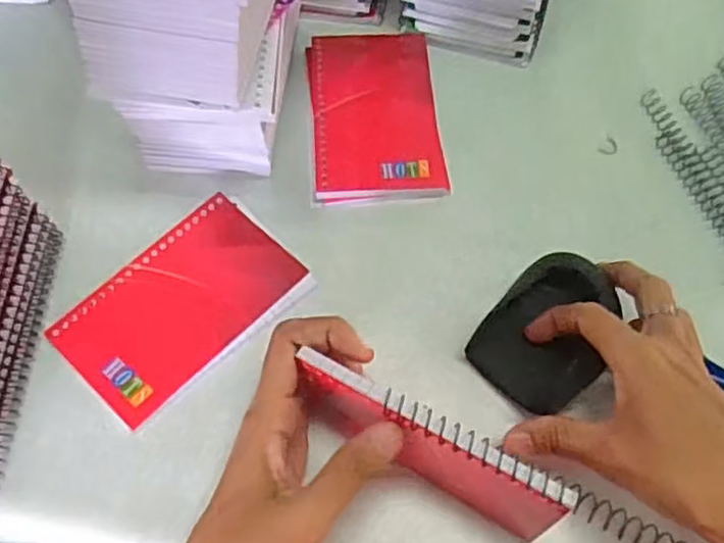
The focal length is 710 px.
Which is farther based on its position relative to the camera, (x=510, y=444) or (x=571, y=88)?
(x=571, y=88)

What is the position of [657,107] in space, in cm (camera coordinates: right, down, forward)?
(19.5, -10.8, 46.5)

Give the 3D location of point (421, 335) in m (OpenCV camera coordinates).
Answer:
(0.034, 0.037, 0.405)

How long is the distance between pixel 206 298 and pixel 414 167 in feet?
0.493

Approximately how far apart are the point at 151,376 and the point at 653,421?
25.3 centimetres

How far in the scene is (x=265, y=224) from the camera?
426mm

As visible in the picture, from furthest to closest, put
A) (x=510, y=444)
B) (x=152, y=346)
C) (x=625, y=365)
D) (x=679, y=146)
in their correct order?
1. (x=679, y=146)
2. (x=152, y=346)
3. (x=510, y=444)
4. (x=625, y=365)

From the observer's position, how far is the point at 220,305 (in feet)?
1.327

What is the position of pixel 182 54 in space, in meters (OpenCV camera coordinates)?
(-0.087, -0.105, 0.341)

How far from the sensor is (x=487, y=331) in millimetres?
396

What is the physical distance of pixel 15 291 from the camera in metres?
0.373

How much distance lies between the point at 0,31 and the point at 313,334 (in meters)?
0.329

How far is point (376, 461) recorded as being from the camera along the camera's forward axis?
0.307 metres

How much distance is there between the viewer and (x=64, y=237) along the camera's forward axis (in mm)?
422

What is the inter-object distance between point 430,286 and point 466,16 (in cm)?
19.2

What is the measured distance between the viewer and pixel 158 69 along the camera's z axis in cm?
35.0

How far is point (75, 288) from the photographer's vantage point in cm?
41.1

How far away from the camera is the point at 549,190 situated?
1.473ft

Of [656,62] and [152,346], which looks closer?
[152,346]

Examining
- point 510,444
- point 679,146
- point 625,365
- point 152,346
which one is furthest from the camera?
point 679,146

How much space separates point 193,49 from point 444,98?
18.9 centimetres

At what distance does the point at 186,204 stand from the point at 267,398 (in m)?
0.174

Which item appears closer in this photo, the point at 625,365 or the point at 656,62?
the point at 625,365
